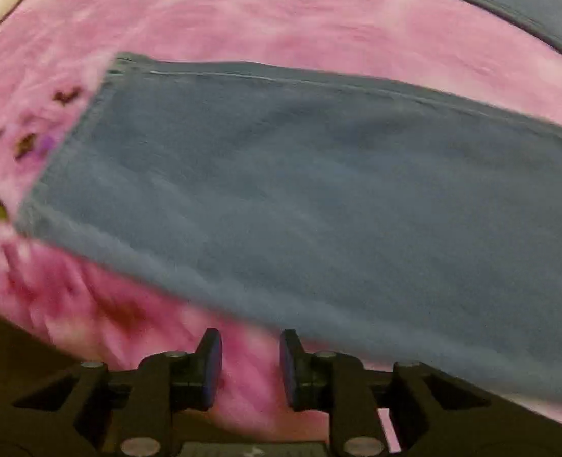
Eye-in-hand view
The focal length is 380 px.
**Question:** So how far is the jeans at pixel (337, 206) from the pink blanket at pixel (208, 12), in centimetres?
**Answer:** The distance is about 23 centimetres.

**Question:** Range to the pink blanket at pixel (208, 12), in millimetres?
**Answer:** Roughly 298 millimetres from the viewpoint.

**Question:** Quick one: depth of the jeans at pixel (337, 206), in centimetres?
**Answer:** Depth: 20 centimetres.

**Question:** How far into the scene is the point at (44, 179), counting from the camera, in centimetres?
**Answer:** Its depth is about 23 centimetres.

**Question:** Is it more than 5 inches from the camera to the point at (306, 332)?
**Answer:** yep

